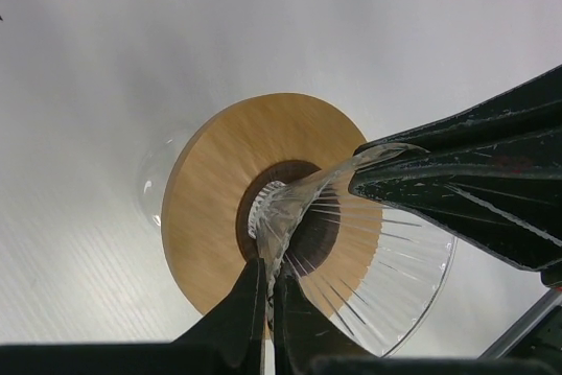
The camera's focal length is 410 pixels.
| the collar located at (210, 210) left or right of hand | Left. |
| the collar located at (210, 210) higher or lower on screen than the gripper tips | Higher. |
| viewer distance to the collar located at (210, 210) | 17.1 centimetres. |
